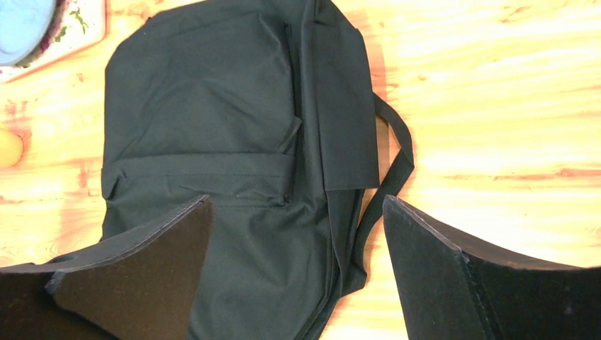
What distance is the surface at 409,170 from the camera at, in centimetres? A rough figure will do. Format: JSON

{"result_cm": 32}

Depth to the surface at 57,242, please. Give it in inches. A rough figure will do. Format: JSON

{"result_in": 19}

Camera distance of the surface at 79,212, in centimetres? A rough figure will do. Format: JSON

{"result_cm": 48}

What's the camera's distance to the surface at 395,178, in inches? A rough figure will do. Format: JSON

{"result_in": 13}

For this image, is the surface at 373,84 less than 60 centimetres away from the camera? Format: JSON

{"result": true}

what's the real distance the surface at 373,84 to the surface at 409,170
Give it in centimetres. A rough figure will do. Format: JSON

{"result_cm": 11}

